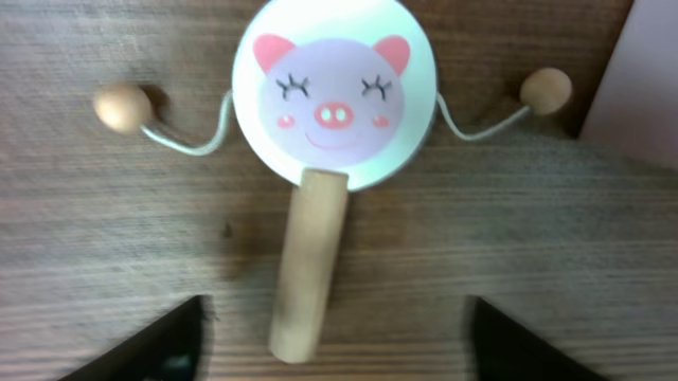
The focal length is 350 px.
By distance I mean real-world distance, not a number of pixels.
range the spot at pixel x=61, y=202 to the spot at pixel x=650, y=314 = 21.5 centimetres.
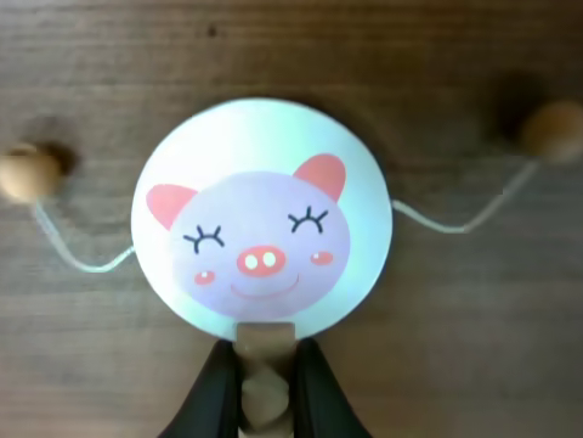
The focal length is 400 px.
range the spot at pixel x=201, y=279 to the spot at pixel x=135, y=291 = 2.6 centimetres.
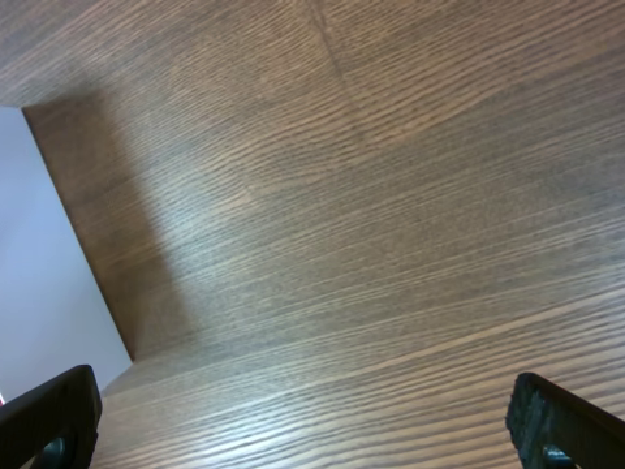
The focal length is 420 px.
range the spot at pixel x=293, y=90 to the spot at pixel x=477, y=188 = 11.5 centimetres.
